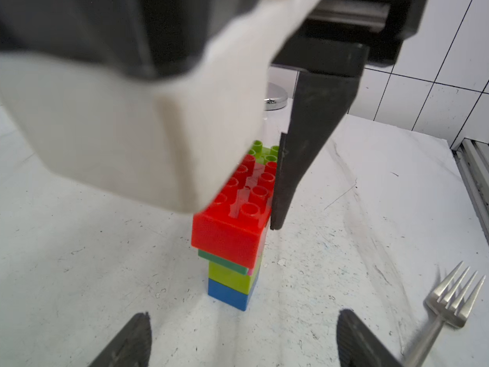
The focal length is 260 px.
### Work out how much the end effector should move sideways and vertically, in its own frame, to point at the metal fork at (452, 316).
Move 16.4 cm to the right and 9.5 cm down.

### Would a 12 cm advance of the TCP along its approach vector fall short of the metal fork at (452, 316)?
No

